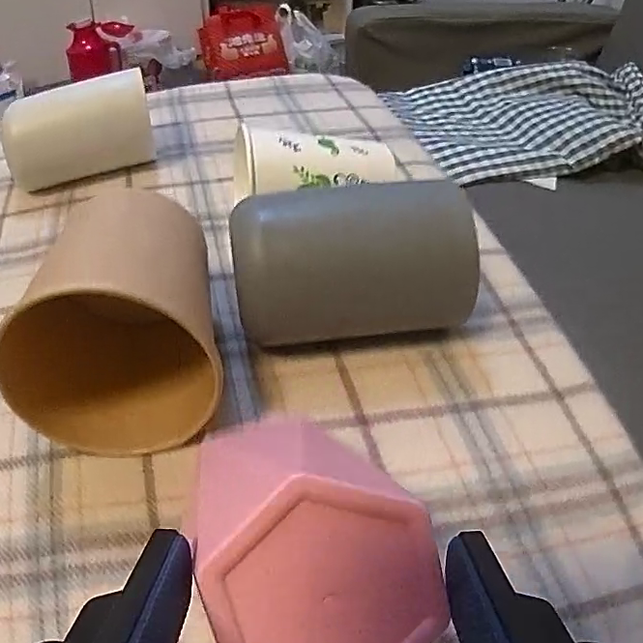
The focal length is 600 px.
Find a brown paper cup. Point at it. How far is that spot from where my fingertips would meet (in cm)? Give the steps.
Where the fingertips would meet: pixel (314, 547), depth ≈ 13.1 cm
Brown paper cup: pixel (104, 357), depth ≈ 26.8 cm
Ahead = object depth − fingertip depth = 26.8 − 13.1 = 13.7 cm
Right of the fingertips ≈ -9.9 cm
Down from the fingertips ≈ -5.1 cm
Distance = √(ahead² + right² + down²) = √(13.7² + (-9.9)² + (-5.1)²) = 17.7 cm
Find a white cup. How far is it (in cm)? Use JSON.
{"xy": [277, 160], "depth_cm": 28.1}
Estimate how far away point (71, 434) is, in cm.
23.6
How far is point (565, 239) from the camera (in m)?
0.684
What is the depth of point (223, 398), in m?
0.263
